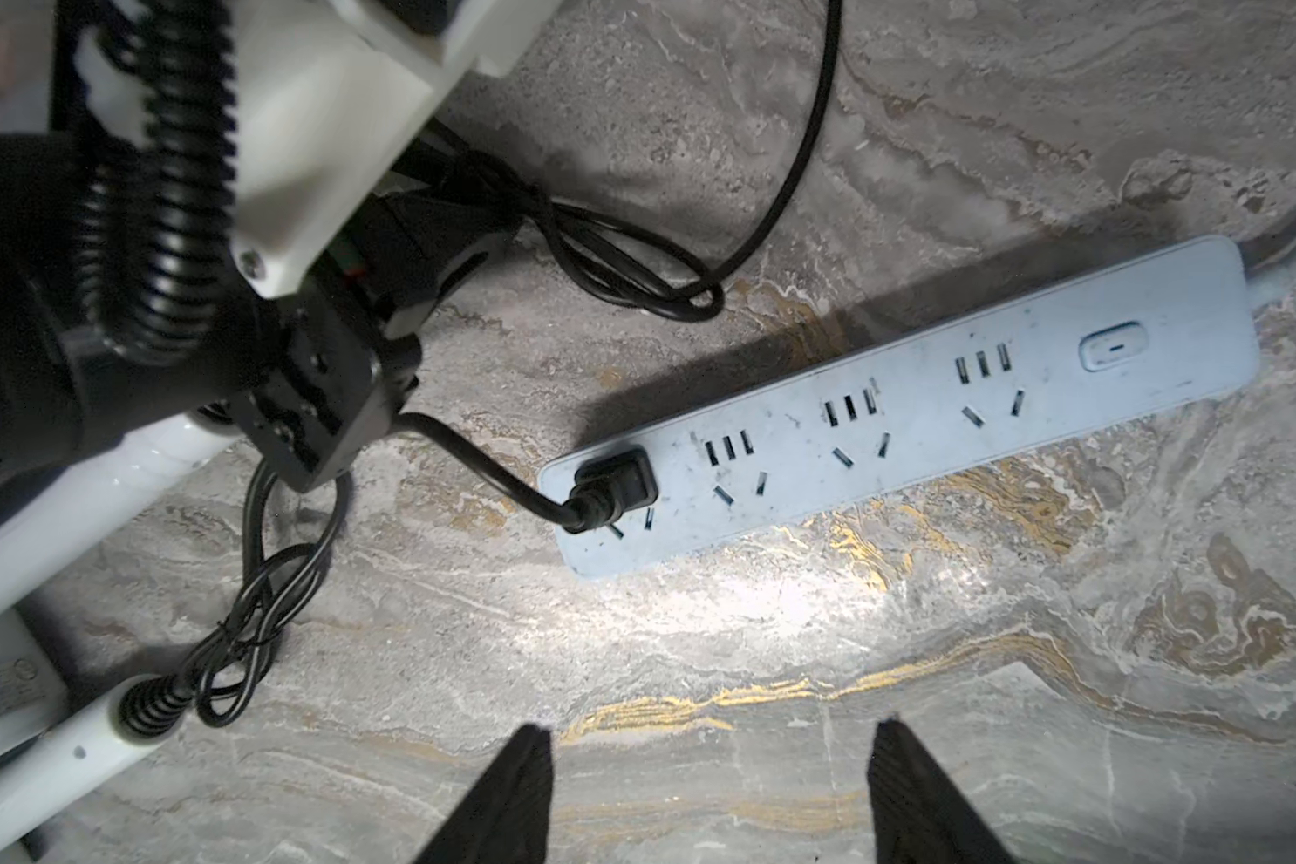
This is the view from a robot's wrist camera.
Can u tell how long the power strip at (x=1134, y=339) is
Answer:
7 inches
